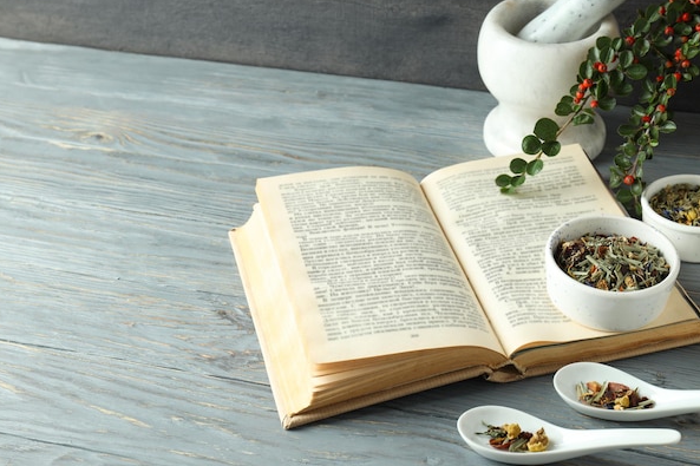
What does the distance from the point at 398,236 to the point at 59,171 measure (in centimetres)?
47

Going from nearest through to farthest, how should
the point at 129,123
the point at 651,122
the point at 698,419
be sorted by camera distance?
1. the point at 698,419
2. the point at 651,122
3. the point at 129,123

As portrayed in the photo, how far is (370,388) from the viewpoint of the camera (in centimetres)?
84

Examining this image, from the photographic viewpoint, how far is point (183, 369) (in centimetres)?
89

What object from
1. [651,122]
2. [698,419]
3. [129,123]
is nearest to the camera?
[698,419]

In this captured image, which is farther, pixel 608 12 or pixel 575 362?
pixel 608 12

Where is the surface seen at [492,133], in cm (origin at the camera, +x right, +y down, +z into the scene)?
(18, -13, 120)

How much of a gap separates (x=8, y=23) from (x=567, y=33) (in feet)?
2.92

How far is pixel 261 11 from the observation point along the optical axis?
54.8 inches

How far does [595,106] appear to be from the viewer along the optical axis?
103 cm

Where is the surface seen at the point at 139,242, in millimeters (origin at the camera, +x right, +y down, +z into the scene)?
(-234, 11, 1055)

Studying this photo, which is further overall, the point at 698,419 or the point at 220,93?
the point at 220,93

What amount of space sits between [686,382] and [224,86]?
79cm

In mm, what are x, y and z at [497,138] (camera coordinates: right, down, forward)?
(185, -118, 1189)

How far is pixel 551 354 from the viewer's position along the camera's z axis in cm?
86

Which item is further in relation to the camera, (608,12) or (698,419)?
(608,12)

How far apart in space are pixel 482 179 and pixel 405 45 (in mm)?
382

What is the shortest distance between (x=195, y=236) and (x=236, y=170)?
0.49 ft

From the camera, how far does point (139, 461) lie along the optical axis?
31.2 inches

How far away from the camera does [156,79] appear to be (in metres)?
1.39

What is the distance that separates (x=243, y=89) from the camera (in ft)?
4.49

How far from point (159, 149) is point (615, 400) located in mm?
674

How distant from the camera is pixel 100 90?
1362 mm
